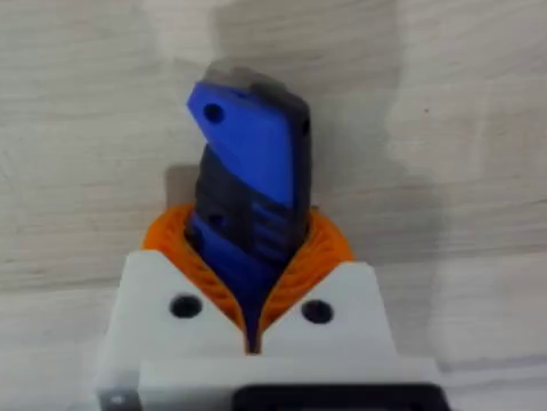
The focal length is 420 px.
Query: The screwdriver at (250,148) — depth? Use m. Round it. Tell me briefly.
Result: Seen from the camera, the screwdriver at (250,148) lies at a depth of 0.16m.
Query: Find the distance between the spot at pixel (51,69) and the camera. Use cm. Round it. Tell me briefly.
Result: The spot at pixel (51,69) lies at roughly 16cm from the camera.
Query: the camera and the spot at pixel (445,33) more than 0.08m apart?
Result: yes
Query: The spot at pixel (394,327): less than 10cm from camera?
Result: no
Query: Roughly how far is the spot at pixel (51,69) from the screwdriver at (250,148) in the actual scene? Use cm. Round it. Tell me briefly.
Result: The distance separating the spot at pixel (51,69) and the screwdriver at (250,148) is roughly 9cm.
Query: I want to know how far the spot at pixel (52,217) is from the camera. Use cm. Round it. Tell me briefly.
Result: Seen from the camera, the spot at pixel (52,217) lies at a depth of 19cm.
